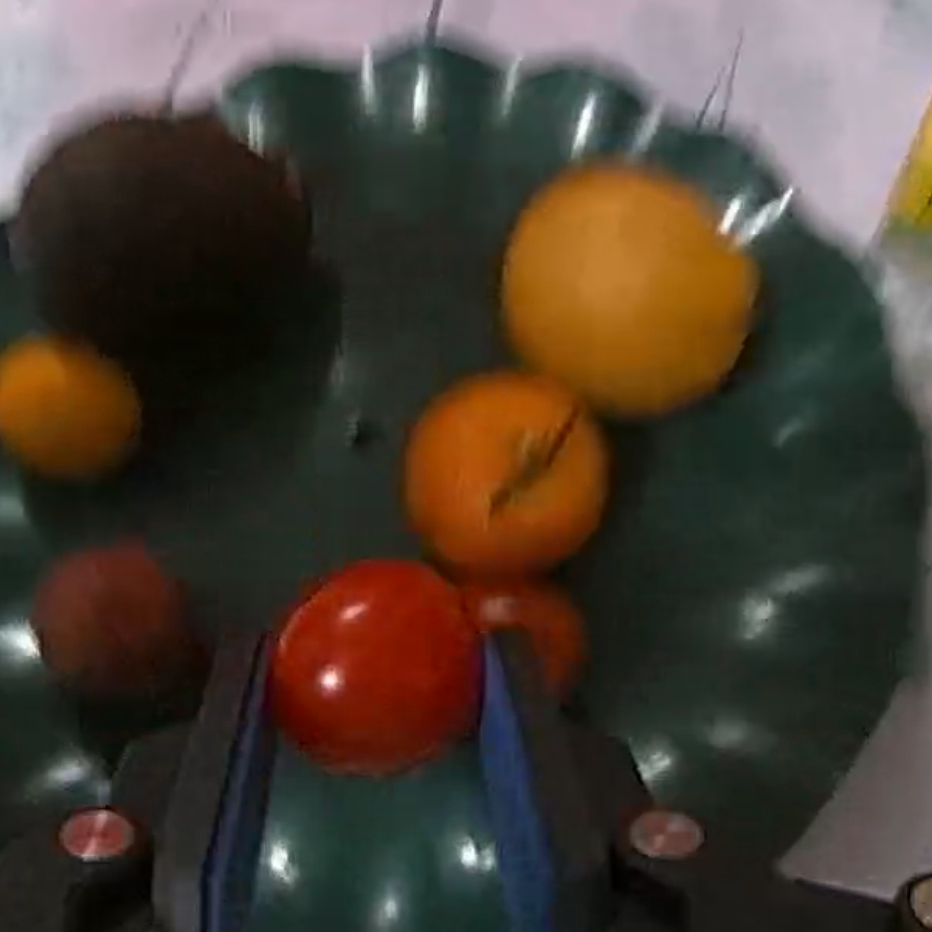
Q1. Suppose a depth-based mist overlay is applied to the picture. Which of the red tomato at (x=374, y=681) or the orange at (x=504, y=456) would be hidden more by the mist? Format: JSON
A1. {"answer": "the orange"}

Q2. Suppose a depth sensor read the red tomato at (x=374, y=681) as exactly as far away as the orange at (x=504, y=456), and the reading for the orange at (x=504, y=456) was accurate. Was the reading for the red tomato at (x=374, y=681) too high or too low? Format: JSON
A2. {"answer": "too high"}

